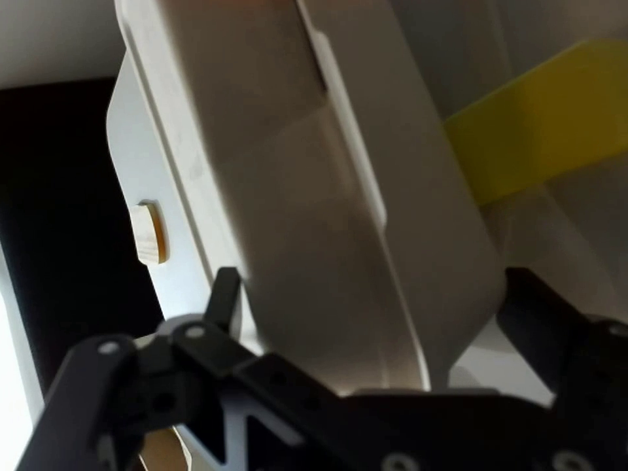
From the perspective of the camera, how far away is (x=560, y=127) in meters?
0.138

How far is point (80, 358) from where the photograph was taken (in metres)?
0.101

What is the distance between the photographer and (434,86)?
0.200m

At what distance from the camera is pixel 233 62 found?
0.441 ft

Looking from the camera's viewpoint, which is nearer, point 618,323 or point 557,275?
point 618,323

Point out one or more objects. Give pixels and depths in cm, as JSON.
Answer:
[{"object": "pack", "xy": [301, 196], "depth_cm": 13.5}, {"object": "yellow block", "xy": [562, 118], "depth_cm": 13.8}]

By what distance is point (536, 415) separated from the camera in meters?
0.091

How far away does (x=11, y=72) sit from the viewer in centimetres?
100.3

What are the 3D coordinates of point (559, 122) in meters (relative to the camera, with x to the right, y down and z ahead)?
(0.068, -0.031, 0.139)

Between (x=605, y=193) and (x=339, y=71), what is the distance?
9.6 centimetres

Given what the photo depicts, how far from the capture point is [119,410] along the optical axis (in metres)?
0.096

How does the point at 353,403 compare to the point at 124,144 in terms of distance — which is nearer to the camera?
the point at 353,403

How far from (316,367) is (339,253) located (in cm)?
3.3

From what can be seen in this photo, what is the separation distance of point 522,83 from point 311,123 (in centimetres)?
6.2

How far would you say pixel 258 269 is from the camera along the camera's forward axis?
13.4 centimetres

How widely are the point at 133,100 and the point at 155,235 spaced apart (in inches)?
5.33

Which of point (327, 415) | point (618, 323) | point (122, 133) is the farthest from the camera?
point (122, 133)

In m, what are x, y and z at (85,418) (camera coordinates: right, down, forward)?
(-0.041, 0.033, 0.084)
